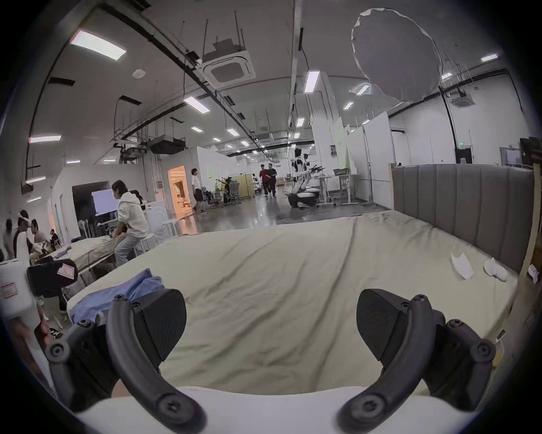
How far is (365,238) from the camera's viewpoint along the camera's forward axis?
2.341 feet

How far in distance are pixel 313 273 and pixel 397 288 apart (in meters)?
0.286

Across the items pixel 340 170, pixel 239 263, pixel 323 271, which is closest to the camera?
pixel 323 271

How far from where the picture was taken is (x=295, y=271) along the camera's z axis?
0.558m

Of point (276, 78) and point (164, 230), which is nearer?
point (164, 230)

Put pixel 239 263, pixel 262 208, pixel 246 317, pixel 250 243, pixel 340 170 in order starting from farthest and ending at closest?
pixel 262 208 > pixel 340 170 > pixel 250 243 > pixel 239 263 > pixel 246 317

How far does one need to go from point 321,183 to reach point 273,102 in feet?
18.774

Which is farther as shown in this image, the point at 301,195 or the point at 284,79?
the point at 284,79

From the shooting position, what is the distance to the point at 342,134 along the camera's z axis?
3.401 metres

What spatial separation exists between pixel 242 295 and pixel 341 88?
8815 millimetres

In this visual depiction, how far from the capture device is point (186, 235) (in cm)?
128.3

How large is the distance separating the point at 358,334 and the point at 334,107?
7.044 meters

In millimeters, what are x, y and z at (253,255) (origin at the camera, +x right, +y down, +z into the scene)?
(-84, 180, 744)

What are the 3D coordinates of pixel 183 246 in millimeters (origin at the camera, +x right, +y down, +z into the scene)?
(-610, 205, 1005)

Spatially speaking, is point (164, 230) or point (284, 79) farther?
point (284, 79)

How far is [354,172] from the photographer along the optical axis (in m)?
3.316

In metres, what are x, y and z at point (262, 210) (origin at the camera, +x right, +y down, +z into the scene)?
(-0.261, -0.211, 4.787)

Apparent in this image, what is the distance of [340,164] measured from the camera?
3945 mm

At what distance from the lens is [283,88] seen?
18.661ft

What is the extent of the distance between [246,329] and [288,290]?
181 mm

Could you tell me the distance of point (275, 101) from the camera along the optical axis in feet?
22.012

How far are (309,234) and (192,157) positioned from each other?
299.44 inches

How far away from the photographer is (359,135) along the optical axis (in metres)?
3.012
